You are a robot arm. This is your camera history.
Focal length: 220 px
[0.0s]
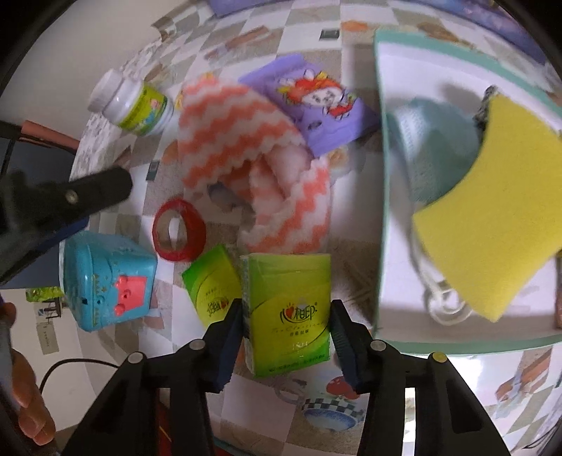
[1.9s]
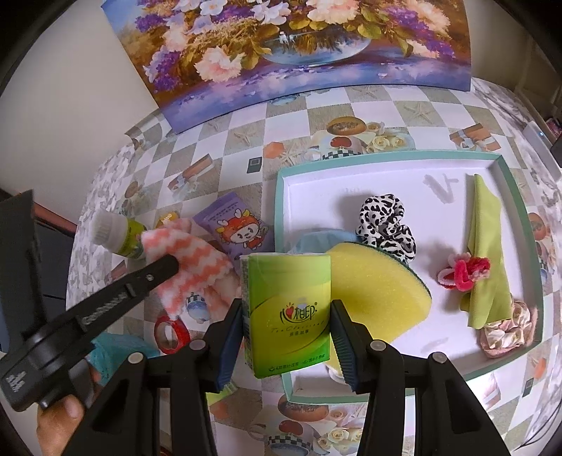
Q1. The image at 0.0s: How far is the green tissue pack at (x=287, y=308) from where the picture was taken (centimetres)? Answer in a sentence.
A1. I'd estimate 10 centimetres.

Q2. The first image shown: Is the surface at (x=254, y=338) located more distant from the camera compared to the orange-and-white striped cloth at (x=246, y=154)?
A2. No.

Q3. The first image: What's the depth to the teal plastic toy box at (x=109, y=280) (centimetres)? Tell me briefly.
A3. Roughly 13 centimetres.

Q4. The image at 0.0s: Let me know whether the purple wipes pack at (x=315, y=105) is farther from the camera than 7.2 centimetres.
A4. Yes.

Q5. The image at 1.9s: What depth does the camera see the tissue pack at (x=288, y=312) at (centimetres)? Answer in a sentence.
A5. Its depth is about 10 centimetres.

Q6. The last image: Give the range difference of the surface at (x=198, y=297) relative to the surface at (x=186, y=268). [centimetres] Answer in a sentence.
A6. The surface at (x=198, y=297) is 6 centimetres farther back.

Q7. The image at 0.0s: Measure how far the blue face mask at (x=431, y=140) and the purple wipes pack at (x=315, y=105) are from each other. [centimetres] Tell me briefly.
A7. Close to 7 centimetres.

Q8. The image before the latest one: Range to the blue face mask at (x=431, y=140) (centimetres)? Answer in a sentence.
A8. It's 9 centimetres away.

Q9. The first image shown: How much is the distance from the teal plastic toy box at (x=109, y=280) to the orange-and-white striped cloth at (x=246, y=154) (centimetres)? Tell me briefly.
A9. Looks like 14 centimetres.

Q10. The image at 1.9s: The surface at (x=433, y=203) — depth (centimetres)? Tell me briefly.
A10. Roughly 19 centimetres.

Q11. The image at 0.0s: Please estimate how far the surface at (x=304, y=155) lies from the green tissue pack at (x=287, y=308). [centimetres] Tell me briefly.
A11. roughly 9 centimetres

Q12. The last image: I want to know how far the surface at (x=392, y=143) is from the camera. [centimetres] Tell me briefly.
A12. Close to 22 centimetres.

